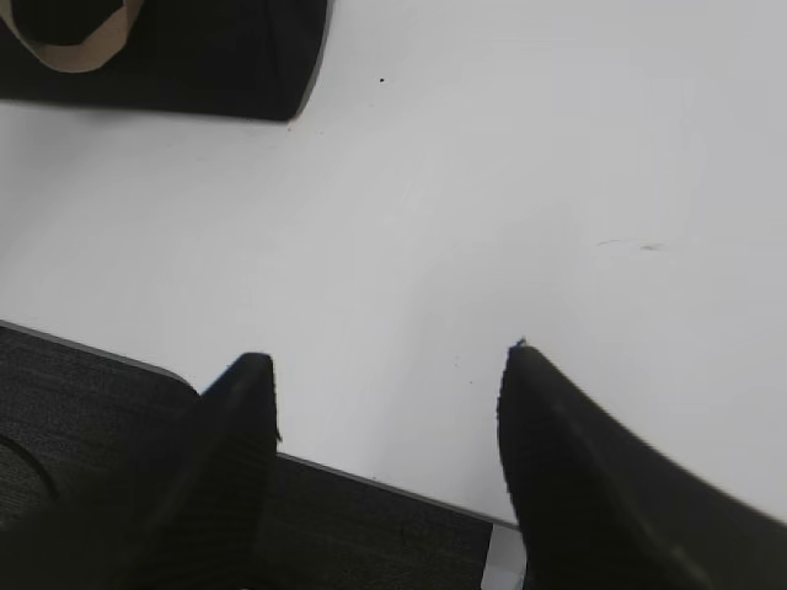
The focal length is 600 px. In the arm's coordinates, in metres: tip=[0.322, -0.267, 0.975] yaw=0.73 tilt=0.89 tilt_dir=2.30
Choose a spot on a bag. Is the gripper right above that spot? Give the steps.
Bag: pixel (75, 37)
Going straight down, the gripper lands at: (377, 555)
Gap right in the image ≈ -0.185 m
Gap up in the image ≈ 0.265 m
Image right, in the arm's axes = (cos(yaw), sin(yaw)) = (cos(0.73), sin(0.73)) = (0.745, 0.667)
Image up, in the arm's axes = (-sin(yaw), cos(yaw)) = (-0.667, 0.745)
Move = gap right × image right + gap up × image up = -0.185 × (0.745, 0.667) + 0.265 × (-0.667, 0.745) = (-0.315, 0.074) m
New position = tip + move = (0.322, -0.267) + (-0.315, 0.074) = (0.007, -0.193) m
Distance to move = √((-0.315)² + 0.074²) = 0.324 m
Lined up (within 0.02 m)? 0.324 ≥ 0.02, so no
